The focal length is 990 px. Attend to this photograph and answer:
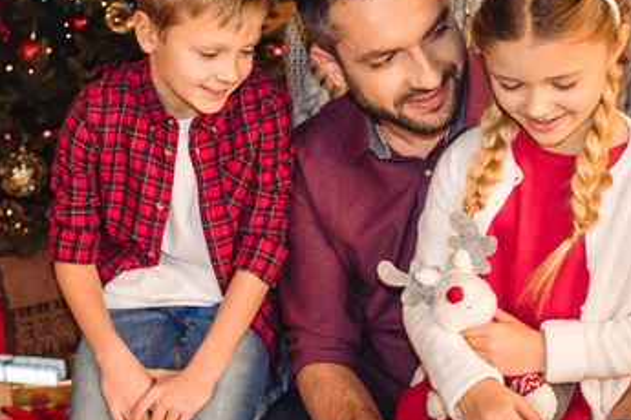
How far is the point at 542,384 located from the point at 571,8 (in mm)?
583

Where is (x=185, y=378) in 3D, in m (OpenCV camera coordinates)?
(-0.25, 0.33, 1.90)

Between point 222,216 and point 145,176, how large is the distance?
0.59ft

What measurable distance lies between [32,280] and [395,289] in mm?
1332

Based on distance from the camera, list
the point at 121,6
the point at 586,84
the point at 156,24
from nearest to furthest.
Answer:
the point at 586,84 → the point at 156,24 → the point at 121,6

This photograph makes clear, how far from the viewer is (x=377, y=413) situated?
183 cm

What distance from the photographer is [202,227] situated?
6.82 ft

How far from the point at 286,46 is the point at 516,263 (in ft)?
3.20

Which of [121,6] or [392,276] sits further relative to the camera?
[121,6]

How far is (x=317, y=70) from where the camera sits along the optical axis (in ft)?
7.59

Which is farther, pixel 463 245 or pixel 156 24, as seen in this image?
pixel 156 24

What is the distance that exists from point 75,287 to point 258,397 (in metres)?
0.44

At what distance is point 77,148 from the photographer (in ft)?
6.59

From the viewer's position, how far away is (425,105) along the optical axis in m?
1.83

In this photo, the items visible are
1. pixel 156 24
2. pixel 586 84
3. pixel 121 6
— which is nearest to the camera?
pixel 586 84

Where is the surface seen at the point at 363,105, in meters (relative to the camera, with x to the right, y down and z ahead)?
(0.09, -0.20, 1.89)

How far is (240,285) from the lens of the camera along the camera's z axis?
77.5 inches

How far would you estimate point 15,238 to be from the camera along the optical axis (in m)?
2.80

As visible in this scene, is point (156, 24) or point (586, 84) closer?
point (586, 84)

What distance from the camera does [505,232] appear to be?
167cm

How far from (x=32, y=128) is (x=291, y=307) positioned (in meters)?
1.22

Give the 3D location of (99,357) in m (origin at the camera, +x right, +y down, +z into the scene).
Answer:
(-0.43, 0.29, 1.95)

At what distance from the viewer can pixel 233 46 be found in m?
1.89
